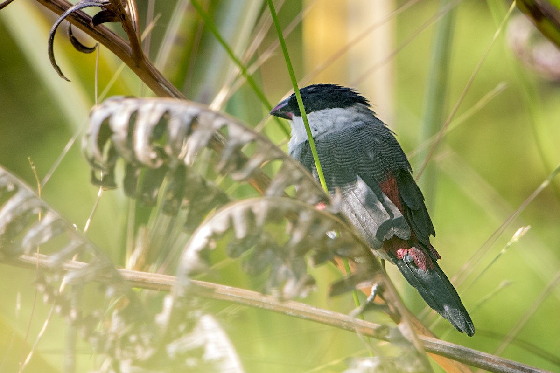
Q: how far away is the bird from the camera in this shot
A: It's 25.8cm away.
